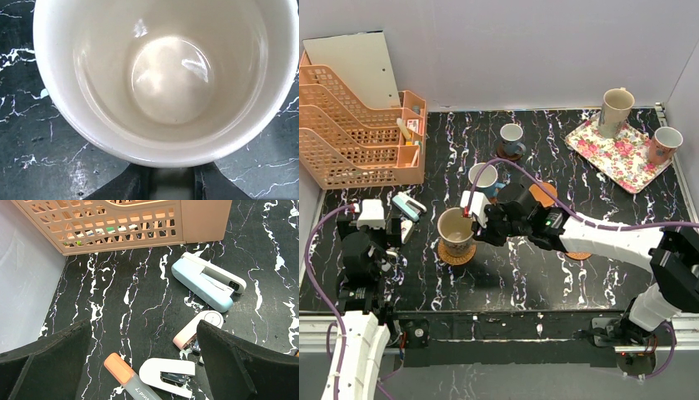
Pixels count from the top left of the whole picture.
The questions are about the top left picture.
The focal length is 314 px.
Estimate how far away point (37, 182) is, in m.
0.248
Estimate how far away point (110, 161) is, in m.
0.256
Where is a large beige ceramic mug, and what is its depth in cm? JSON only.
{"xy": [169, 50], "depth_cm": 15.4}
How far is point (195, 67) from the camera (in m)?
0.154
